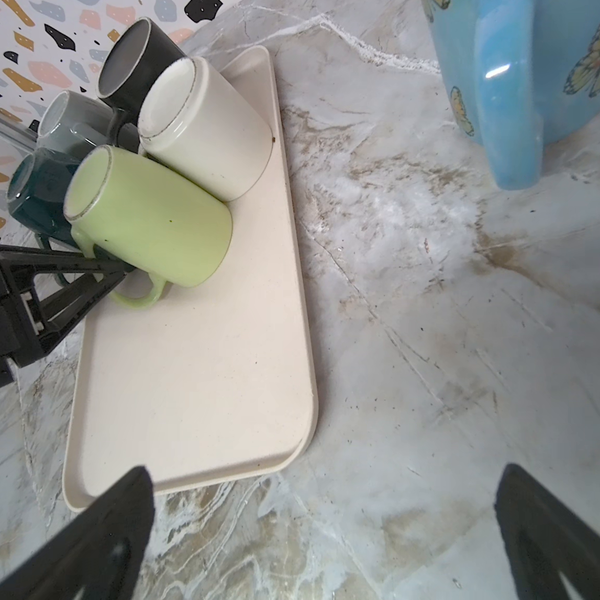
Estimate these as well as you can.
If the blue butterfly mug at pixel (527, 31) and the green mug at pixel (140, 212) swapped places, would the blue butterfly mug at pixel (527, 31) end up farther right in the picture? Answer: No.
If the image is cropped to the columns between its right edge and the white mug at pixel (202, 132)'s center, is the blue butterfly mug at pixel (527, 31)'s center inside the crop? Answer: Yes.
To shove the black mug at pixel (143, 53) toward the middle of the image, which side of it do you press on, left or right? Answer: Left.
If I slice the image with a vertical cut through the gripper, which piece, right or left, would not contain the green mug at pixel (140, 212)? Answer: Right.
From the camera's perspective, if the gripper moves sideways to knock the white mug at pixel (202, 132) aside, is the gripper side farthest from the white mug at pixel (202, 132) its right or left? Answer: Right.
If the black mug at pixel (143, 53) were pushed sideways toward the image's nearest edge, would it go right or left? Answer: Left.
